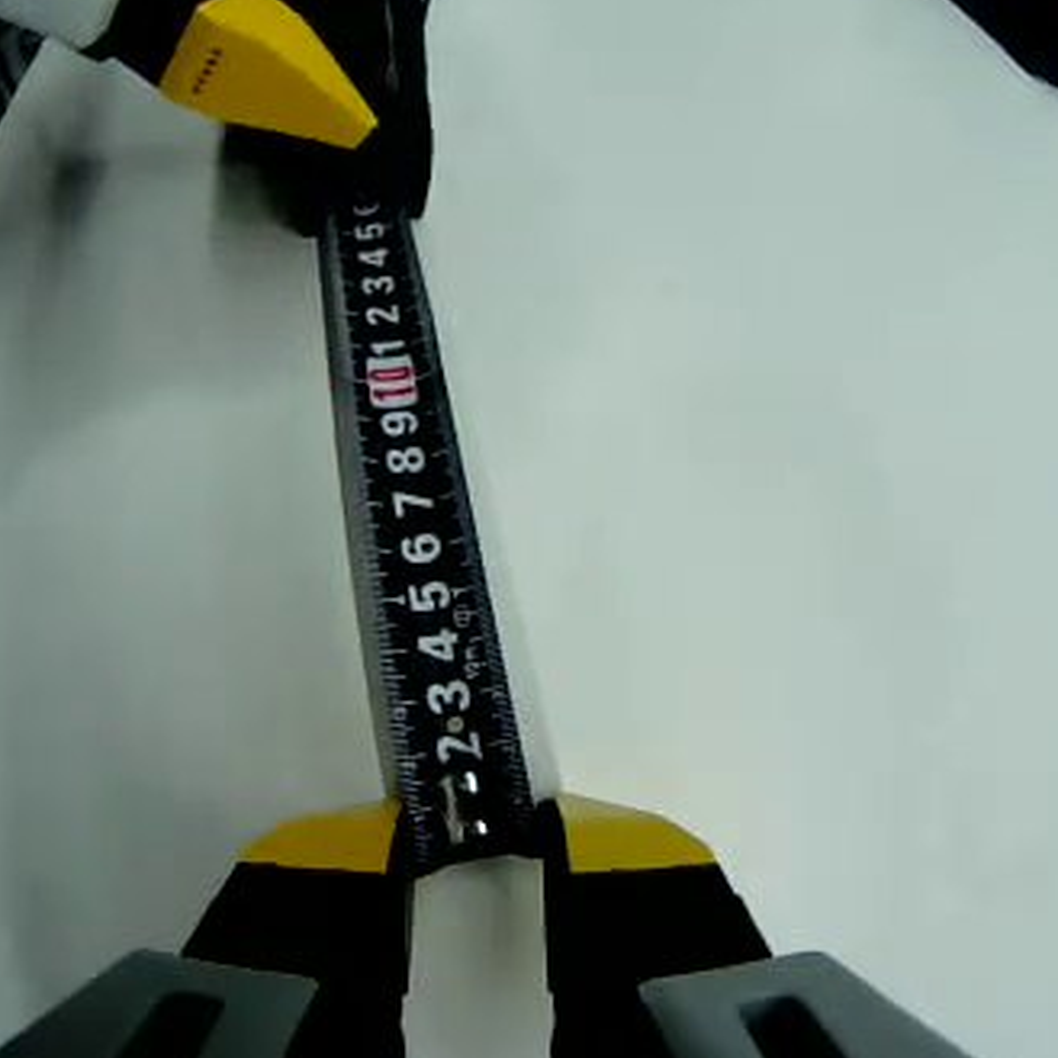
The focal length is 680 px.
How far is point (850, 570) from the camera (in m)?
0.141
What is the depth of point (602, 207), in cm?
18.5
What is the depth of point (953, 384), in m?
0.161
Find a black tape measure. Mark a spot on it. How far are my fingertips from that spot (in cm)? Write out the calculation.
Where the fingertips would meet: pixel (480, 793), depth ≈ 12.5 cm
Black tape measure: pixel (426, 615), depth ≈ 13.0 cm
Forward = object depth - fingertip depth = 13.0 - 12.5 = 0.5 cm
Right of the fingertips ≈ -1.1 cm
Down from the fingertips ≈ -3.6 cm
Straight-line distance = √(forward² + right² + down²) = √(0.5² + (-1.1)² + (-3.6)²) = 3.8 cm
